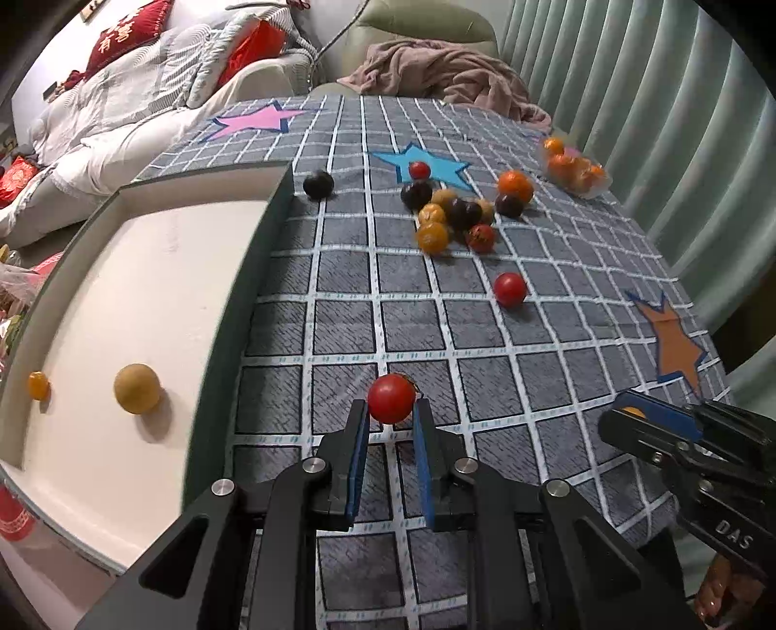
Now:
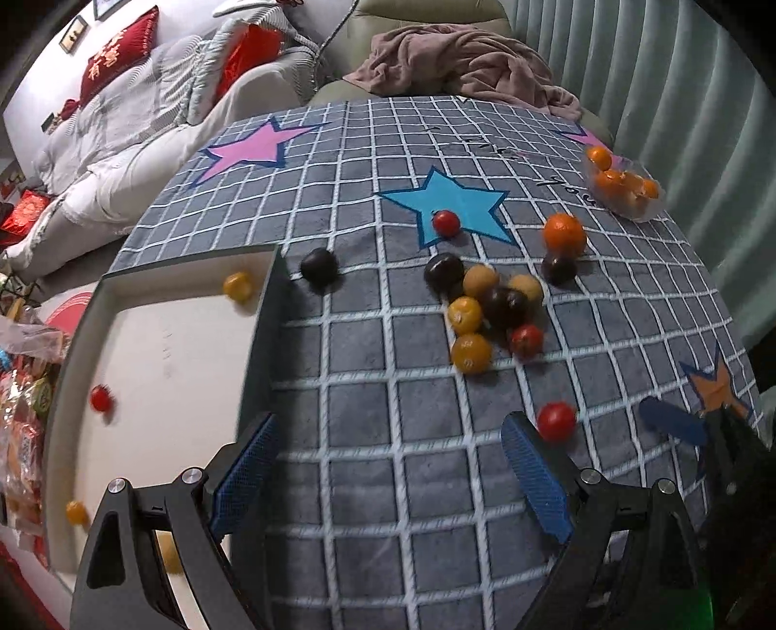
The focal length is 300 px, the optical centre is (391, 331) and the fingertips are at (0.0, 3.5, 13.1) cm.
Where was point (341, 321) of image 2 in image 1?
[333, 217]
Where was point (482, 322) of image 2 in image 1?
[445, 223]
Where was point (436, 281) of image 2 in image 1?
[410, 201]
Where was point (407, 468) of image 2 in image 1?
[384, 311]
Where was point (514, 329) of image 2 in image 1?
[470, 228]
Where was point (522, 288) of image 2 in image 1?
[477, 205]
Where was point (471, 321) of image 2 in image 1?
[435, 218]
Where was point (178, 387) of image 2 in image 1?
[181, 260]
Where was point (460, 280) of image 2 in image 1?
[428, 200]
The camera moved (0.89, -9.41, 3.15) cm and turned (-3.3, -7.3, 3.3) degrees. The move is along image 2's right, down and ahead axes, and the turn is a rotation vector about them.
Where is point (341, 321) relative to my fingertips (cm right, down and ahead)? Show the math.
Same point in image 1: (333, 217)
Lens distortion: too large to triangulate
Estimated depth: about 19.0 cm
Right of the camera = (x - centre x) * depth / focal length = (341 - 391) * 19.0 / 300 = -3.2 cm
Down from the camera = (y - centre y) * depth / focal length = (321 - 331) * 19.0 / 300 = -0.6 cm
From the fingertips = (right, down, depth) - fingertips = (-3.2, -0.6, 19.0) - (0.0, 3.5, 13.1) = (-3.2, -4.1, 5.9) cm
Between the fingers? no
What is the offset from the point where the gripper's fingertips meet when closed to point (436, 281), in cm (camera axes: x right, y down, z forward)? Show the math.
Same point in image 1: (410, 201)
Lens distortion: too large to triangulate
Estimated depth: about 18.8 cm
Right of the camera = (x - centre x) * depth / focal length = (436 - 391) * 18.8 / 300 = 2.8 cm
Down from the camera = (y - centre y) * depth / focal length = (281 - 331) * 18.8 / 300 = -3.1 cm
From the fingertips = (right, down, depth) - fingertips = (2.8, -3.1, 18.8) - (0.0, 3.5, 13.1) = (2.8, -6.6, 5.7) cm
Between the fingers? no
